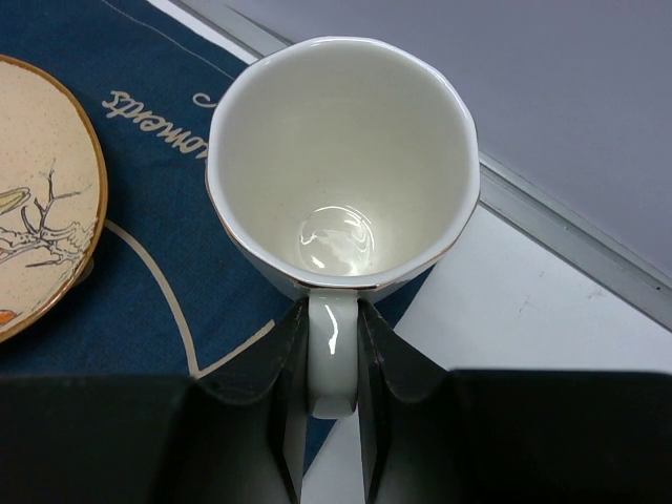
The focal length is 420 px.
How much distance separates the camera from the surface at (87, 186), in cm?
22.8cm.

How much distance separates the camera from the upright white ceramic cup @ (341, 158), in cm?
17.2cm.

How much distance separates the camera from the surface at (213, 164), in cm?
12.2cm.

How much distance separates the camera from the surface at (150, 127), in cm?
26.7cm.

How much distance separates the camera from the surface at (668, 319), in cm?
26.7cm.

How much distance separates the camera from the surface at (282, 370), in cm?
8.2cm.

